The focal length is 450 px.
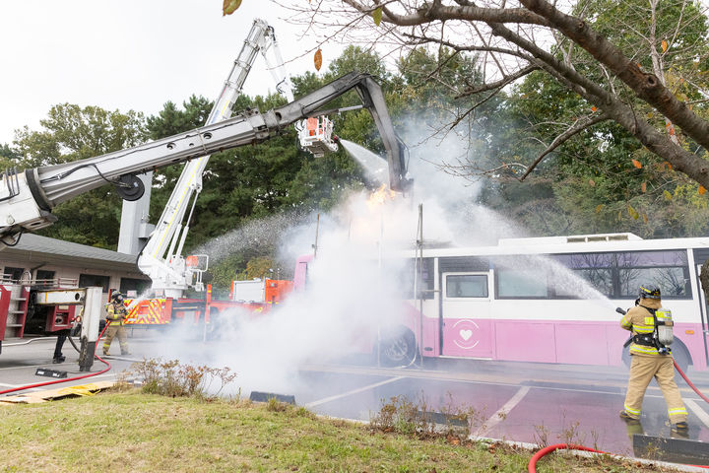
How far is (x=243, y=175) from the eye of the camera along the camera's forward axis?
32500mm

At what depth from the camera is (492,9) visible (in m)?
3.20

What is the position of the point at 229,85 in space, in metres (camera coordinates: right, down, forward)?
(-4.39, -5.33, 15.83)

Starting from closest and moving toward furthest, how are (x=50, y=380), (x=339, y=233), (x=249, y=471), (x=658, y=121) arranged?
1. (x=249, y=471)
2. (x=658, y=121)
3. (x=50, y=380)
4. (x=339, y=233)

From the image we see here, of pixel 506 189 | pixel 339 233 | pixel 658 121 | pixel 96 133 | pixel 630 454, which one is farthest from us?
pixel 96 133

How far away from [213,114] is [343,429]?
42.9ft

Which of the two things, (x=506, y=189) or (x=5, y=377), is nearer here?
(x=5, y=377)

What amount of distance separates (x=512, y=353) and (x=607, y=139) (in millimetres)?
8478

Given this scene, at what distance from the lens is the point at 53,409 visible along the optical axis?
17.5 feet

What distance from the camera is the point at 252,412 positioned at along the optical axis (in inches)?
213

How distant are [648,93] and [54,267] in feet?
81.9

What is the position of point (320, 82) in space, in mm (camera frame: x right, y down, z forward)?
(-2311, -10484, 30562)

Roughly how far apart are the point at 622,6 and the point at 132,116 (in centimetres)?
4276

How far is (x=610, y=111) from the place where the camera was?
12.6 ft

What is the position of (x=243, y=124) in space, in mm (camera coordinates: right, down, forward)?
(-1899, -1915, 7699)

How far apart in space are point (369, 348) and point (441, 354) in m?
1.97

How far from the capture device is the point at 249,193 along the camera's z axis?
31.1 m

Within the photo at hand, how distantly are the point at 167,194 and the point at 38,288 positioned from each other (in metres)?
21.5

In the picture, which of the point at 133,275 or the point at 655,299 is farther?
the point at 133,275

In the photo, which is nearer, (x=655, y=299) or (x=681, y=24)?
(x=681, y=24)

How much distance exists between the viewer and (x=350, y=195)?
25.4m

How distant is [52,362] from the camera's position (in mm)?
10570

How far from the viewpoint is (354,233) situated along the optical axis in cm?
1298
